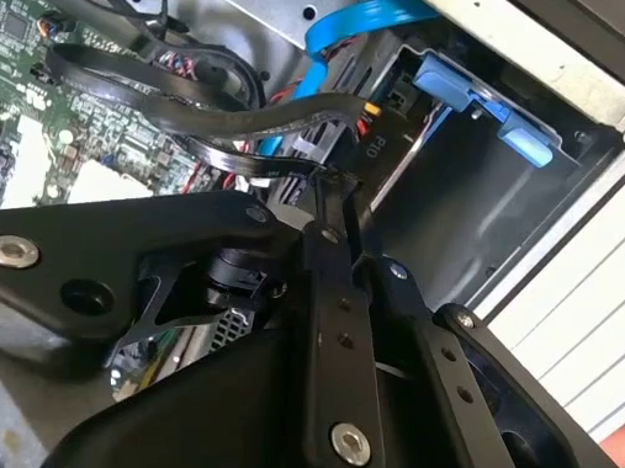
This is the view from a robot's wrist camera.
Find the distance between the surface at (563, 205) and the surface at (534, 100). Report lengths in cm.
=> approx. 3 cm
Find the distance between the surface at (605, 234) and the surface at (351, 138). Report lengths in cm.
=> approx. 25 cm
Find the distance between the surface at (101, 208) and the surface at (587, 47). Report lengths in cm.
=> approx. 12 cm
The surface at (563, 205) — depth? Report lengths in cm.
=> approx. 15 cm
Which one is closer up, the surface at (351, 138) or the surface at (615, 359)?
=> the surface at (351, 138)
